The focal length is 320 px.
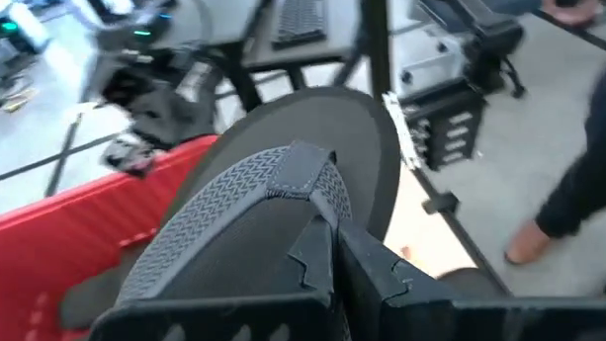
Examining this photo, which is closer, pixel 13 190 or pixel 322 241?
pixel 322 241

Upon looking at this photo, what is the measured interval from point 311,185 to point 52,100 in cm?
366.4

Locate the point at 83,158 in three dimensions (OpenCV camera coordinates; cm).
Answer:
(-155.4, -8.4, 225.3)

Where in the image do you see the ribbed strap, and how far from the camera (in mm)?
(254, 190), 121 mm

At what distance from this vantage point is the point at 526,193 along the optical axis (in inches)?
52.94

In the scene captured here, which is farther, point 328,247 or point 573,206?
point 573,206

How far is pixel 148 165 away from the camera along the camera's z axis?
0.435 meters

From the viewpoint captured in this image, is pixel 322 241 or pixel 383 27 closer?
pixel 322 241

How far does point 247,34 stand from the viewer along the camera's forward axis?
851 mm

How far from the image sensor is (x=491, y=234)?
1.287m

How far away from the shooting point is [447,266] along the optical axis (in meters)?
0.481

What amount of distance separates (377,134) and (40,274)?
665mm

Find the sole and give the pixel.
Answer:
(352, 139)

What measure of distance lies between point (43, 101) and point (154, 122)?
341.9cm

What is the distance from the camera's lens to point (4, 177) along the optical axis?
2.341 metres

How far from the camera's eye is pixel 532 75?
1.748 metres

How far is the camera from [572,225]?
1108 mm

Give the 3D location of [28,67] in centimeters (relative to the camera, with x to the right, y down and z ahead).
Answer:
(-300.9, -112.5, 348.7)

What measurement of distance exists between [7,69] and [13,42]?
1.368ft
